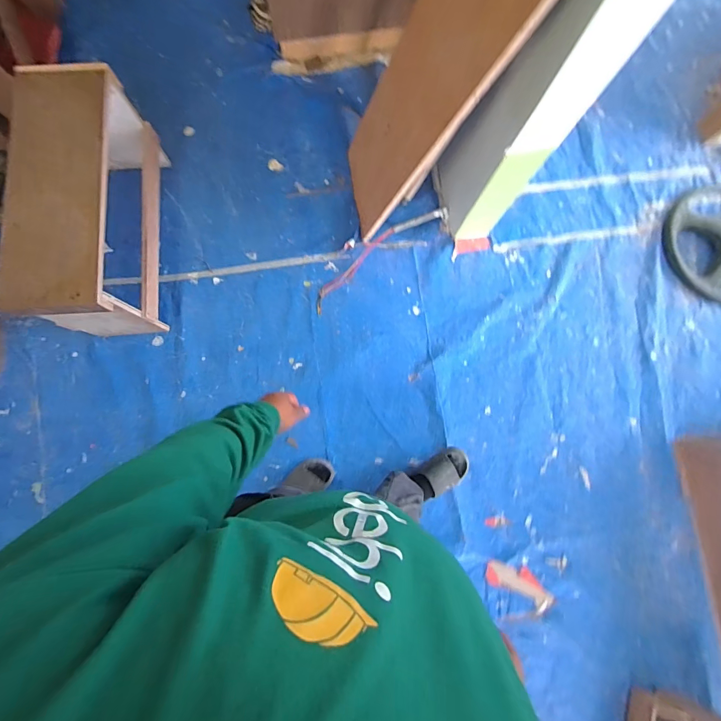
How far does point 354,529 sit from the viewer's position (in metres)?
0.353

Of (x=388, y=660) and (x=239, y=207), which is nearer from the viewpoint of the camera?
(x=388, y=660)

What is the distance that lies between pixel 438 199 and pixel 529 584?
1374 millimetres

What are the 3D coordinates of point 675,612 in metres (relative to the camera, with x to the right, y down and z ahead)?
(1.004, 0.804, 1.342)

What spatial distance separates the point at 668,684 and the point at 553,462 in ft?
2.365

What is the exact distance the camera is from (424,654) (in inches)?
10.01

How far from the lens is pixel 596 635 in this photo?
52.39 inches

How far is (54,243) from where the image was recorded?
967 millimetres

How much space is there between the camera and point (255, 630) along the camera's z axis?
19.3cm

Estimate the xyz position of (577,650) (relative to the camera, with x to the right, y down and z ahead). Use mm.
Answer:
(692, 926, 1331)

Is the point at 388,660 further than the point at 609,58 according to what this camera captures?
No

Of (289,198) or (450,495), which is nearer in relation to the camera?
(450,495)

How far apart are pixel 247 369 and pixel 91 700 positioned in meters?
1.307

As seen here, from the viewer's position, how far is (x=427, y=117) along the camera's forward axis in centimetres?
102.6

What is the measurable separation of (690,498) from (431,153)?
1.393 metres

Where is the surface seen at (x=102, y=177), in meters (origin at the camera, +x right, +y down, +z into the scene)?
(-0.703, -0.499, 1.037)

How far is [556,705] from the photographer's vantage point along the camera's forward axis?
4.318ft

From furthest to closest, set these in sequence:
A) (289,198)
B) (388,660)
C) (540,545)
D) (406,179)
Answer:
(289,198) → (540,545) → (406,179) → (388,660)

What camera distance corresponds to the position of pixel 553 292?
1.511 m

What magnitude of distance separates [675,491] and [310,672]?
1.640m

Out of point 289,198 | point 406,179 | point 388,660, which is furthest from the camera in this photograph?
point 289,198

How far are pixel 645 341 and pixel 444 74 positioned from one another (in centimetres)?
116.4

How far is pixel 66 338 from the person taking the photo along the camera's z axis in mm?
1372
